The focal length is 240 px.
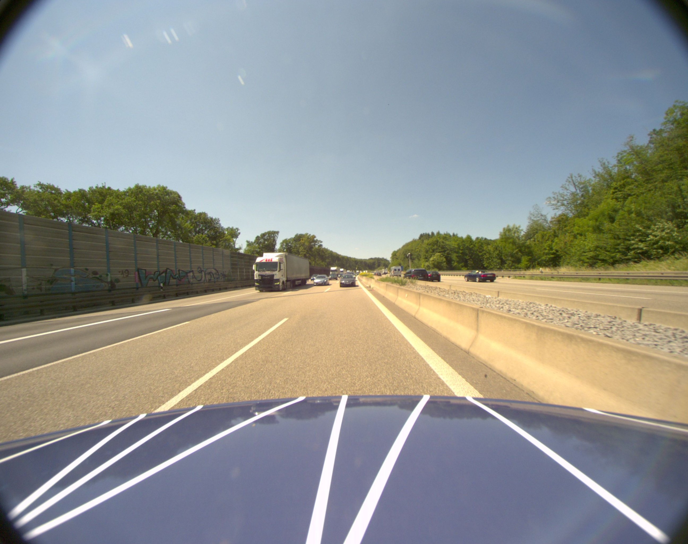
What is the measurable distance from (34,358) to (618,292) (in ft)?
76.5

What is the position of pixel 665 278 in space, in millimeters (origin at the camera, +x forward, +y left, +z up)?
(15784, -20915, -247)

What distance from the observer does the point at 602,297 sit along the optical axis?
1131 centimetres

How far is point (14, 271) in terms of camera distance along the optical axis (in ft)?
36.9

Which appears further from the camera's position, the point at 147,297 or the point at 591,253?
the point at 591,253

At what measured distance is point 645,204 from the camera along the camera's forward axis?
920 inches

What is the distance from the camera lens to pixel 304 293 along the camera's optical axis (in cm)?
2120

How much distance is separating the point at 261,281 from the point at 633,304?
79.0 feet

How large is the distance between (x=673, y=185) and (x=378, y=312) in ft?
108

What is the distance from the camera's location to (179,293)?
64.7 ft

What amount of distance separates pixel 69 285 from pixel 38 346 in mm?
9960

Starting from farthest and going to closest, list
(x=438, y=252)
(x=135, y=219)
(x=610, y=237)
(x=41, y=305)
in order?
(x=438, y=252) > (x=135, y=219) > (x=610, y=237) > (x=41, y=305)

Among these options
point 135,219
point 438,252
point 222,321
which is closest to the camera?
point 222,321

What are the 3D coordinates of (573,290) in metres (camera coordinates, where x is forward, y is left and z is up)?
(14.74, -13.91, -0.96)

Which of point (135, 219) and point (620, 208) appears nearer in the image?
point (620, 208)

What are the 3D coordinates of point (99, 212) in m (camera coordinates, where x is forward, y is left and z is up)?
(35.89, 36.56, 9.16)

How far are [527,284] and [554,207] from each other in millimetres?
35498

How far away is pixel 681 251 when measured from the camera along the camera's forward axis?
20.3 m

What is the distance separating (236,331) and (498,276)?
23.6 meters

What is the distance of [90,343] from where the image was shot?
258 inches

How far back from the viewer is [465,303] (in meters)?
6.82

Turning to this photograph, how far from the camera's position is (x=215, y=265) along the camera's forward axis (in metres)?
28.1
